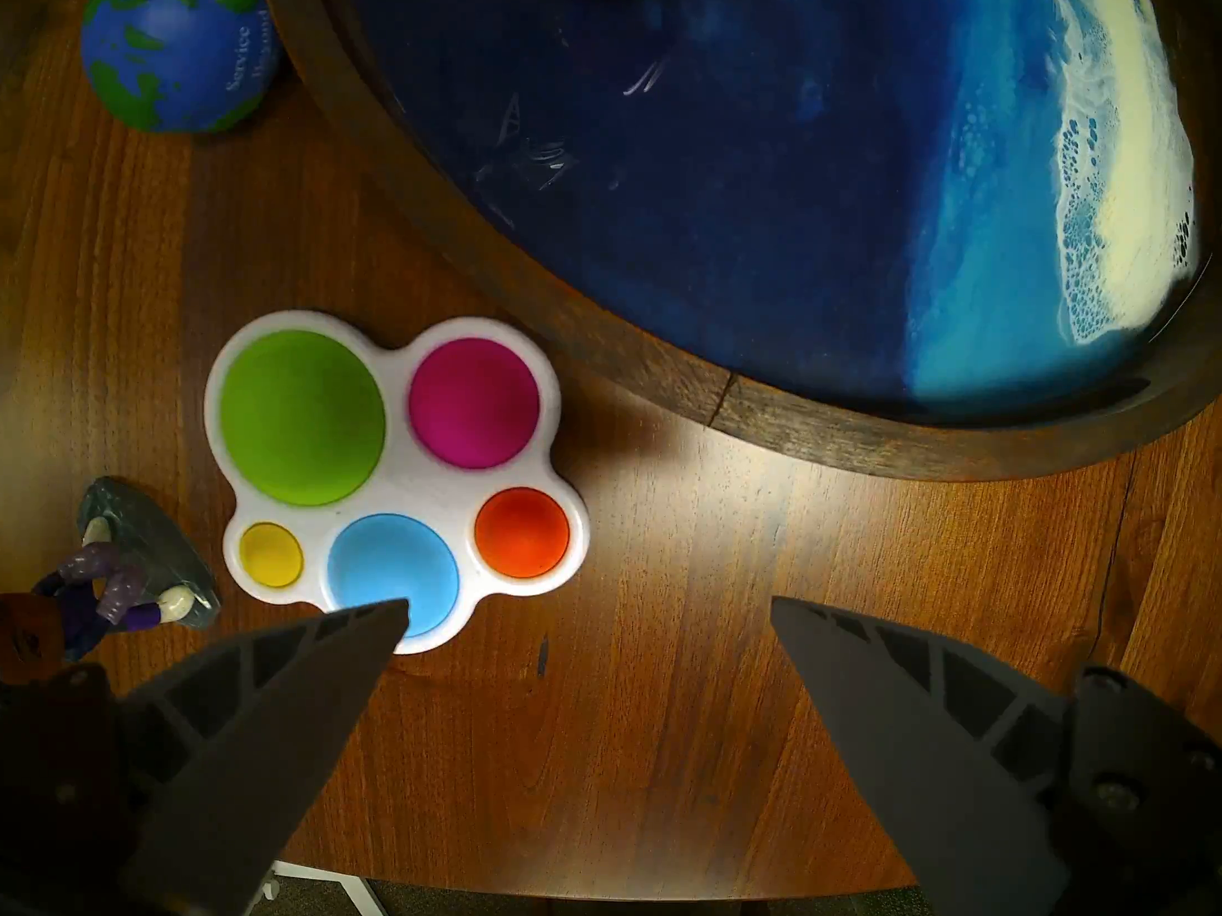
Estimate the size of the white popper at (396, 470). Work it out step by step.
Physical size ≈ 11.0 cm
Edges: (378, 347), (423, 652)
Size in pixels = √((423 - 378)² + (652 - 347)²) = 308 px
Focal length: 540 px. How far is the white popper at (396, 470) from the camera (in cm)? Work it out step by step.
Depth = focal length × physical size / size in pixels = 540 × 11.0 / 308 = 19.3 cm
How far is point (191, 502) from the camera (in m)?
0.19
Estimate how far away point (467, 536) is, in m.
0.19
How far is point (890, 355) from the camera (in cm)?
17.0
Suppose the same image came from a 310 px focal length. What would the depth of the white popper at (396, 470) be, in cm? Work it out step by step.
Depth = focal length × physical size / size in pixels = 310 × 11.0 / 308 = 11.1 cm
